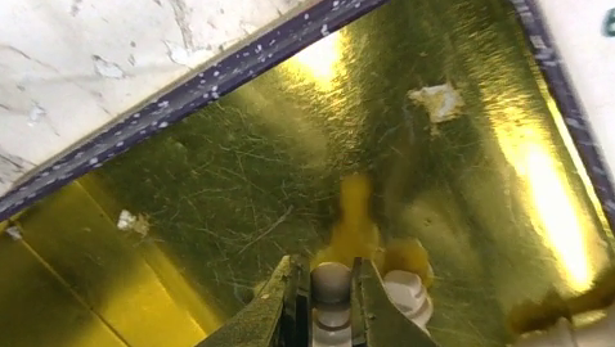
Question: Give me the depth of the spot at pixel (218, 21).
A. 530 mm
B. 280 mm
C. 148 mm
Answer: C. 148 mm

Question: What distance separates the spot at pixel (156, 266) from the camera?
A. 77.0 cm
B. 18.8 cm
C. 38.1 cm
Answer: B. 18.8 cm

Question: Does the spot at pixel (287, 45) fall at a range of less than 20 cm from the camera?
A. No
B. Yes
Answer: B. Yes

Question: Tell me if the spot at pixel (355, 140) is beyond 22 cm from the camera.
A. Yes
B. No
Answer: B. No

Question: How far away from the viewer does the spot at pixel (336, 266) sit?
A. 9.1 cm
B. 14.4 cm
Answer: B. 14.4 cm

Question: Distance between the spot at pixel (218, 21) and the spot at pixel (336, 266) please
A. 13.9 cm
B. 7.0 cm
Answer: B. 7.0 cm

